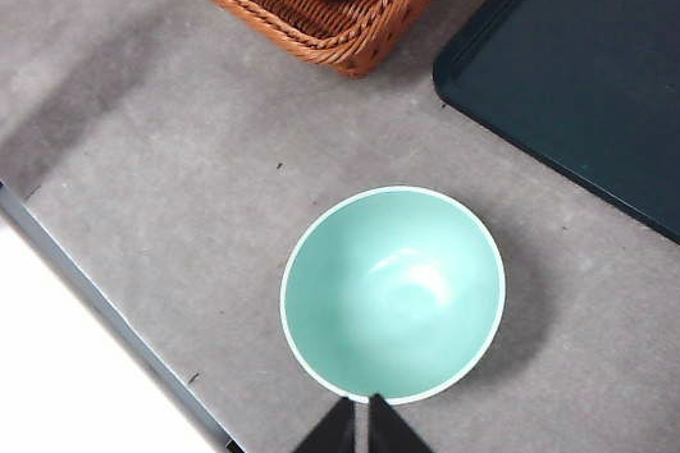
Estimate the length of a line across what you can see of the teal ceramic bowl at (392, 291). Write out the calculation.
True size ≈ 12.3 cm
Edges: (281, 294), (505, 294)
Size in pixels = 505 − 281 = 224 px
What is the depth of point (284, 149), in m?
0.42
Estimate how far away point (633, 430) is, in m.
0.30
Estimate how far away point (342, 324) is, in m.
0.35
